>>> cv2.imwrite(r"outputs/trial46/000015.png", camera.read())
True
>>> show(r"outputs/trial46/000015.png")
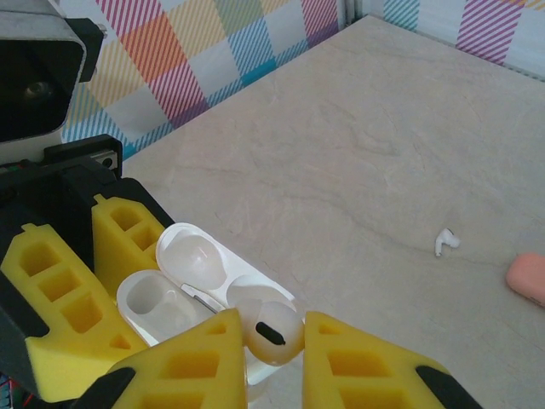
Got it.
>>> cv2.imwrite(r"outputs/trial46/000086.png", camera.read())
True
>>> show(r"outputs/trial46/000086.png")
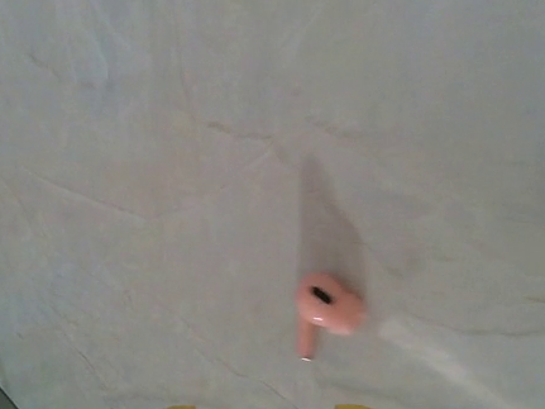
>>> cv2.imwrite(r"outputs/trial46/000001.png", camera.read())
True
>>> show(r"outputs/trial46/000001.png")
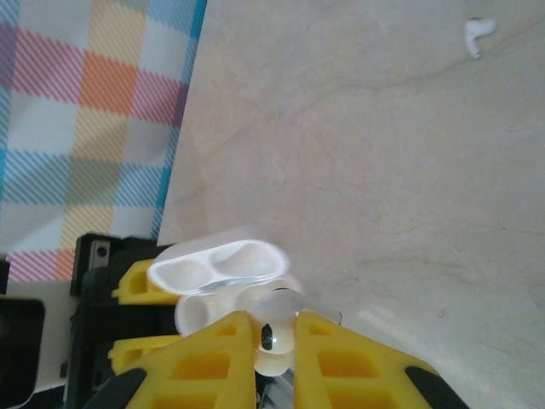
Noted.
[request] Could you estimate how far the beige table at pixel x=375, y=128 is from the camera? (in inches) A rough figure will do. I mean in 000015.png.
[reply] The camera is 20 inches from the beige table at pixel x=375, y=128.
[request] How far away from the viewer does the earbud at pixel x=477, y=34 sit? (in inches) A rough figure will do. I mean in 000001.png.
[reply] 11 inches or so.
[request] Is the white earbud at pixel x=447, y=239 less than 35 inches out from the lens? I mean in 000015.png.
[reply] Yep
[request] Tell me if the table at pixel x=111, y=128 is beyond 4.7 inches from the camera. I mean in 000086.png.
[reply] Yep
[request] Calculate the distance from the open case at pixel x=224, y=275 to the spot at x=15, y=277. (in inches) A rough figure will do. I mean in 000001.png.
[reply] 24 inches or so.
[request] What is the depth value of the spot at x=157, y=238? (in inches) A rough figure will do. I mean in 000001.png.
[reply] That's 29 inches.
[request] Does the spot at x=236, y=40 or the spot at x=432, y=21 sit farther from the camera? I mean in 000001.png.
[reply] The spot at x=236, y=40, by depth.
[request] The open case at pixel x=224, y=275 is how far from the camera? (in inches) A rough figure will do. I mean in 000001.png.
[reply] Depth: 5 inches.
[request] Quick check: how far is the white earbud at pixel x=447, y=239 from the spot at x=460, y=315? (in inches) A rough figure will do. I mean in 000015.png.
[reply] Straight line: 3 inches.
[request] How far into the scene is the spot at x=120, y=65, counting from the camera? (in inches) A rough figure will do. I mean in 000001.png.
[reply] I'd estimate 23 inches.
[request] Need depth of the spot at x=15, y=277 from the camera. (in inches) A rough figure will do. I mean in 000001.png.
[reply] Around 22 inches.
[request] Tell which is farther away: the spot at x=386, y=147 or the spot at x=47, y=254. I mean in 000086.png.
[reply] The spot at x=47, y=254.
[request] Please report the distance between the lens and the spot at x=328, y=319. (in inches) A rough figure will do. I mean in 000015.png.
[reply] Roughly 3 inches from the viewpoint.
